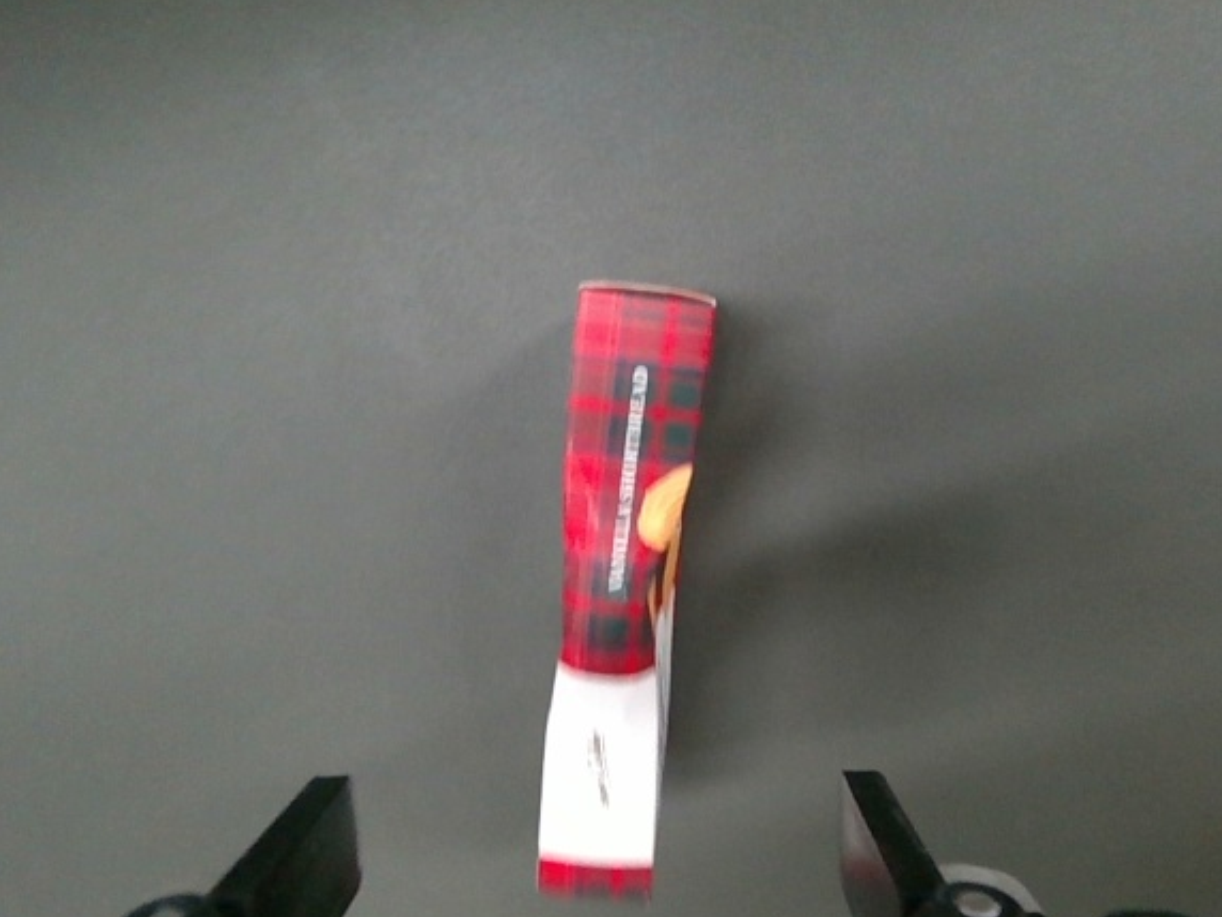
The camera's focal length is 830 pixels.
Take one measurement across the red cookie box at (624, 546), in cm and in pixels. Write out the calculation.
Real size ≈ 20.7 cm
Edges: (593, 893), (648, 286)
Size in pixels = √((648 − 593)² + (893 − 286)²) = 609 px
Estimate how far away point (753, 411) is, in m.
0.347
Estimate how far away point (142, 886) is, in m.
0.414
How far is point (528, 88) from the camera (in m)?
0.318
